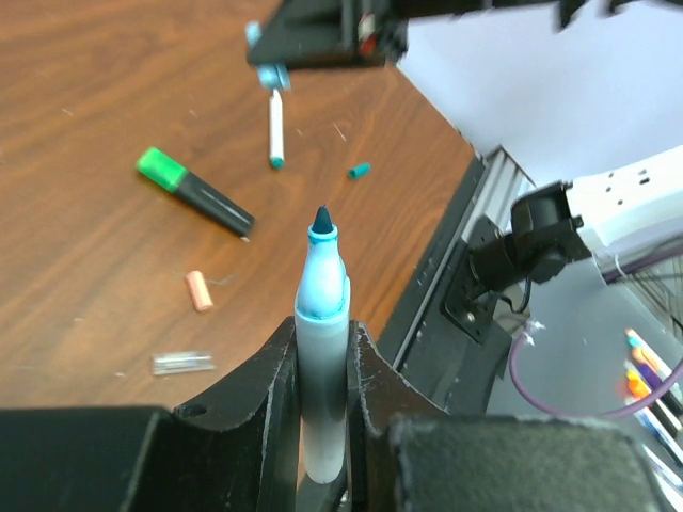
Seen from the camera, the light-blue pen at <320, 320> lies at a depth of 11 centimetres.
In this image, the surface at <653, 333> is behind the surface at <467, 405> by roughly 32 centimetres.
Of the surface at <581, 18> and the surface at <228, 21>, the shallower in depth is the surface at <228, 21>.
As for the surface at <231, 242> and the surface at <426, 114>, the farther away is the surface at <426, 114>.
